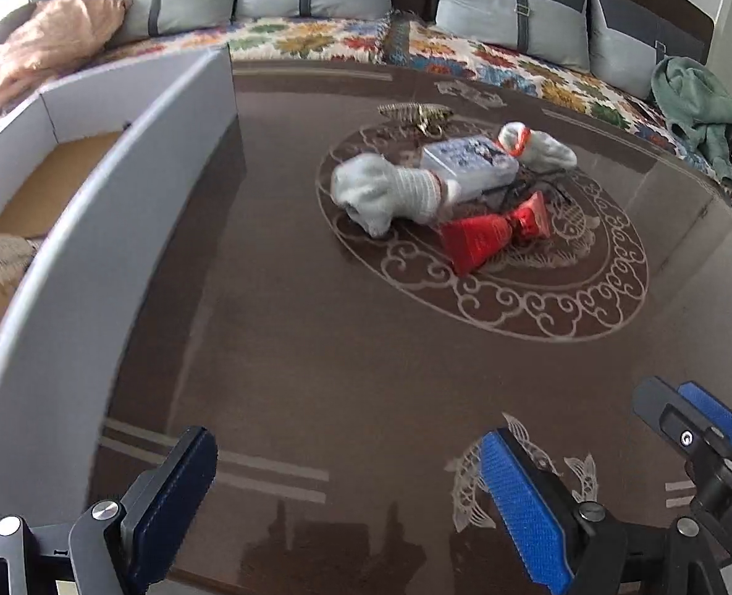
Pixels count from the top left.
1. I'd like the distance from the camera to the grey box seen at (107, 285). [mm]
208 millimeters
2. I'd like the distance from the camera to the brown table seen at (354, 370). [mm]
241 millimeters
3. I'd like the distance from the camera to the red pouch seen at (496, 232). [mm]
292 millimeters
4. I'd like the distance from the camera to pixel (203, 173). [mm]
358 millimeters
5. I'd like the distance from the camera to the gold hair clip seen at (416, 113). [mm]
419 millimeters
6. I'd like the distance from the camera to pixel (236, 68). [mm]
556 millimeters
